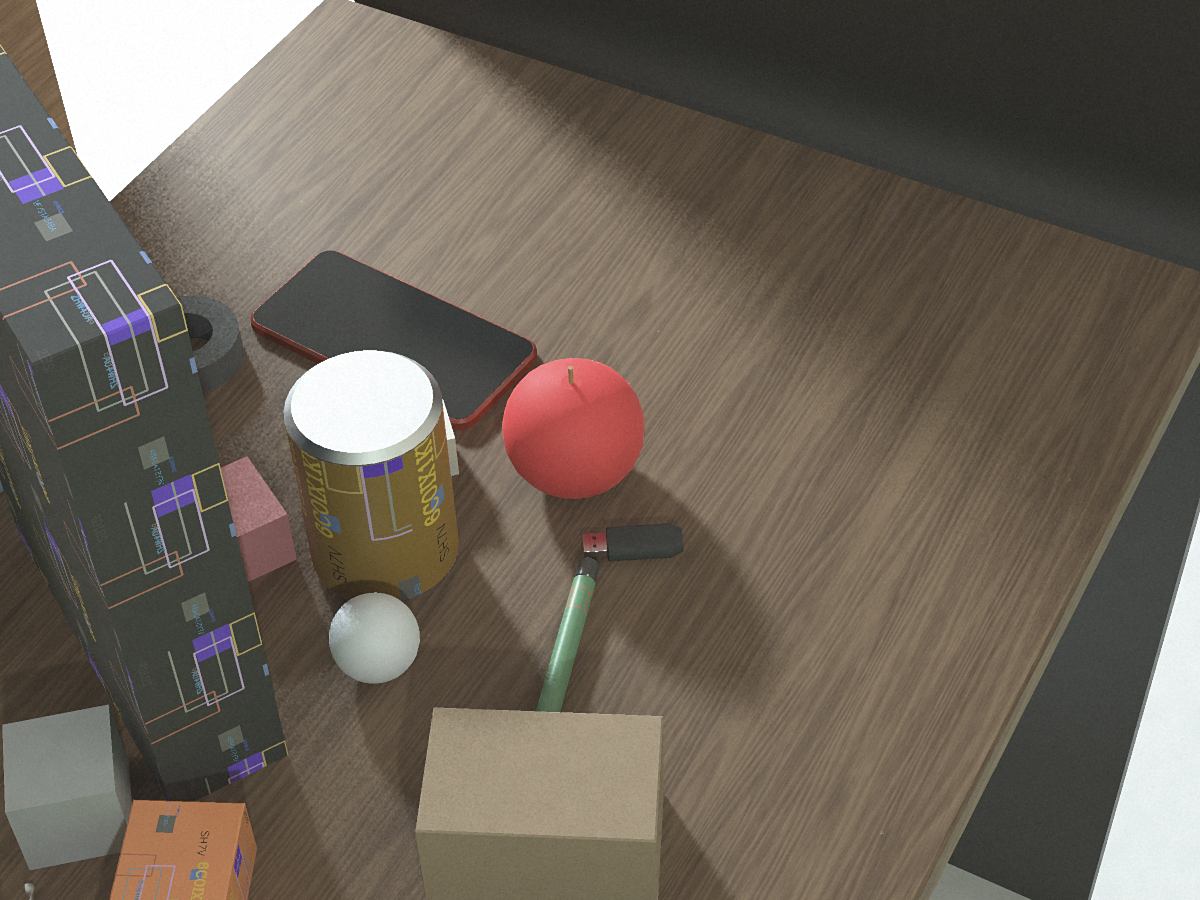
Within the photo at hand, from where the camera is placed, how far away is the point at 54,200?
802 mm

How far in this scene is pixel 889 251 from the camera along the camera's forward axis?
1197 millimetres

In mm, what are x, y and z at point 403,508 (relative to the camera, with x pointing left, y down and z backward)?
(92, 27, -980)

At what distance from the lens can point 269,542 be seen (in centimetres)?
103.4

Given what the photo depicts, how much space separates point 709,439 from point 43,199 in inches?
16.27

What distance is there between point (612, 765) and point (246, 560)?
0.794 feet

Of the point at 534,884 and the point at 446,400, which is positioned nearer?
the point at 534,884

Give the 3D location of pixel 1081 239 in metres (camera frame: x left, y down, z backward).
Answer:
(-0.276, -0.121, -1.200)

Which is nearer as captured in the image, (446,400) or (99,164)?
(446,400)

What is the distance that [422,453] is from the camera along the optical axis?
0.966m

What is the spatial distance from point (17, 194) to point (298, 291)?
0.374 metres

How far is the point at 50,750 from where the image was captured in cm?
92.1

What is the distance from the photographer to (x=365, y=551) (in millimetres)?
997

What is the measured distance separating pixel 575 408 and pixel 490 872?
246 millimetres

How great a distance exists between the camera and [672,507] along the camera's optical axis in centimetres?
107.0

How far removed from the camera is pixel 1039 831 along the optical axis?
1688 millimetres

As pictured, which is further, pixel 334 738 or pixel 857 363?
pixel 857 363
